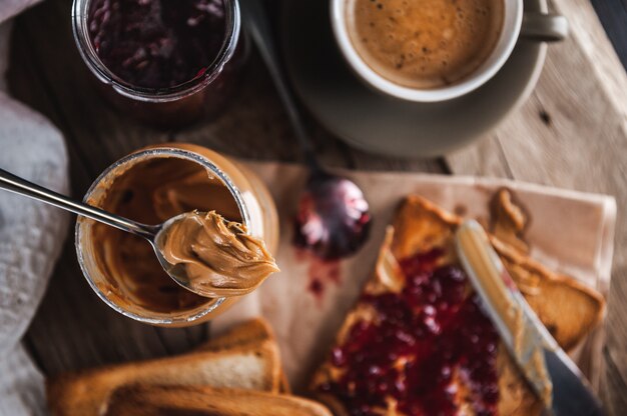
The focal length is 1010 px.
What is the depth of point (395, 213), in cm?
47.4
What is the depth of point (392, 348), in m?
0.47
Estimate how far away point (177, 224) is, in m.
0.37
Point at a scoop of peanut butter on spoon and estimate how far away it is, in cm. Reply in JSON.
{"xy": [214, 255], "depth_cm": 36.8}
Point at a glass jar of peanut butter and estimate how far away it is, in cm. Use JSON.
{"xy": [158, 203], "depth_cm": 41.6}
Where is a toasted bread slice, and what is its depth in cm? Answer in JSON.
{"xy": [526, 272], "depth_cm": 46.8}
